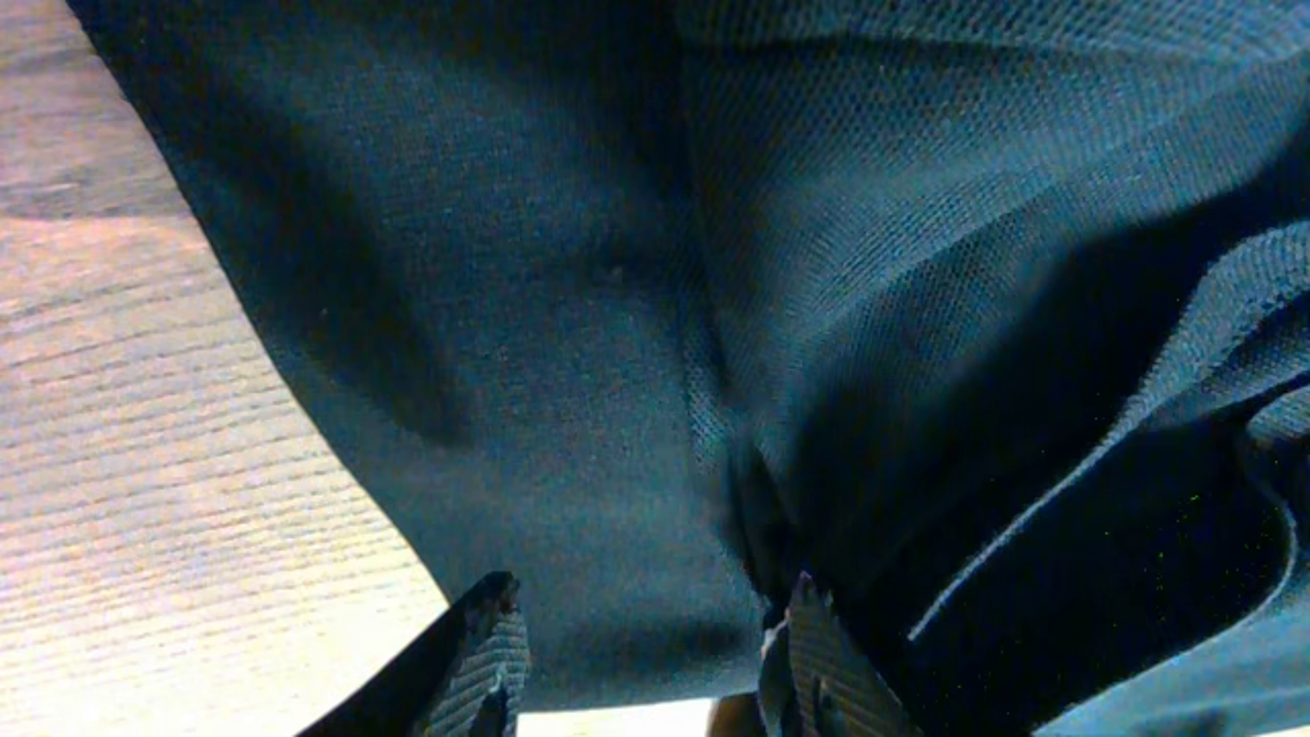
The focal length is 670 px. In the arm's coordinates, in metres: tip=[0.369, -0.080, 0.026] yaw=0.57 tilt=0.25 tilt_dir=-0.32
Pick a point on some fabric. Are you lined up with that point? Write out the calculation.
Fabric: at (752, 287)
Spot straight below the gripper: (628, 453)
Offset right in the picture ≈ 0.019 m
Offset up in the picture ≈ 0.034 m
Picture right, in the arm's axes = (cos(yaw), sin(yaw)) = (cos(0.57), sin(0.57)) = (0.842, 0.540)
Picture up, in the arm's axes = (-sin(yaw), cos(yaw)) = (-0.540, 0.842)
Move = offset right × picture right + offset up × picture up = 0.019 × (0.842, 0.540) + 0.034 × (-0.540, 0.842) = (-0.002, 0.039) m
Goal = tip + move = (0.369, -0.080) + (-0.002, 0.039) = (0.367, -0.041) m
Length of the move = √((-0.002)² + 0.039²) = 0.039 m
Lined up (within 0.02 m)? 0.039 ≥ 0.02, so no
